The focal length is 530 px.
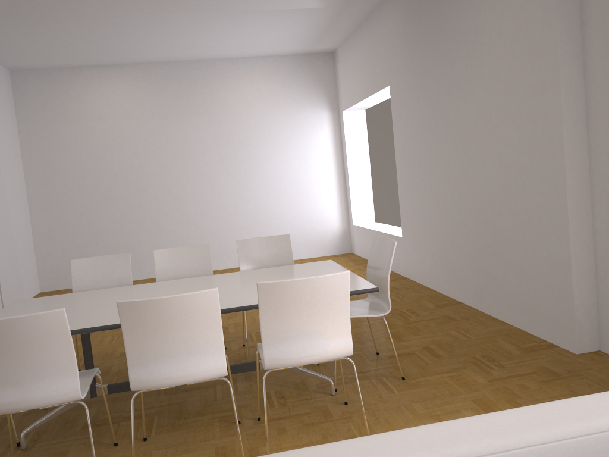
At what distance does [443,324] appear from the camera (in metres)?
4.69

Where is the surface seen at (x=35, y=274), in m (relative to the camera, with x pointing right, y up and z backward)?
(-4.23, -0.90, -8.30)

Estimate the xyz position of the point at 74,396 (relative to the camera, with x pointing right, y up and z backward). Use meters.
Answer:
(-1.10, -0.85, -2.52)

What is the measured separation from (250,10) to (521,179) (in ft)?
11.6

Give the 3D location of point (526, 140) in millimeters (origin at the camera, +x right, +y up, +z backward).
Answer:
(1675, 584, -3986)

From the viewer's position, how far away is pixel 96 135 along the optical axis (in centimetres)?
845

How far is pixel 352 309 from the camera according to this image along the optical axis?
3659 mm

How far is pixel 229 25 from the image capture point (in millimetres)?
6964

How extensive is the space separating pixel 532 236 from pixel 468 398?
4.91 ft

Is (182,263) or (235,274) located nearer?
(235,274)

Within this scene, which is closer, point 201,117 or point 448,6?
point 448,6

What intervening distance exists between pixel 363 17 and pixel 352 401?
218 inches

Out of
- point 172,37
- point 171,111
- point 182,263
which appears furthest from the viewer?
point 171,111

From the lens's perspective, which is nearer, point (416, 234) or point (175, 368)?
point (175, 368)

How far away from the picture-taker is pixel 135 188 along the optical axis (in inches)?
339

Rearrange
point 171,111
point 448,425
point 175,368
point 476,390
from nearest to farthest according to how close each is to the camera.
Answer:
point 448,425 < point 175,368 < point 476,390 < point 171,111

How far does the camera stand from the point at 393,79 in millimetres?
6498

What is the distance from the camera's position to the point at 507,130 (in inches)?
166

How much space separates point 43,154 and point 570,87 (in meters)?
7.60

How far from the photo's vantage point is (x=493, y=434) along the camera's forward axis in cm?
108

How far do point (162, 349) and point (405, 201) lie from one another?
14.8 feet

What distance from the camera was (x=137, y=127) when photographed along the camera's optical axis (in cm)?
855

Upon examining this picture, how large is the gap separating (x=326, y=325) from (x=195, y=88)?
22.4 feet
